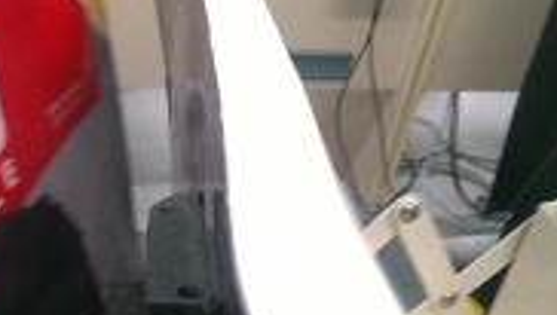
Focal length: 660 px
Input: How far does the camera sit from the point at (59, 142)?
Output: That's 0.164 m.
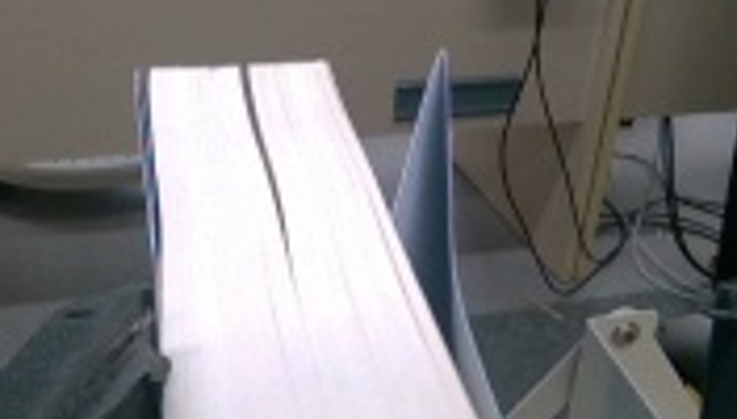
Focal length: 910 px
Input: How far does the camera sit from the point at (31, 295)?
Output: That's 1.633 m.
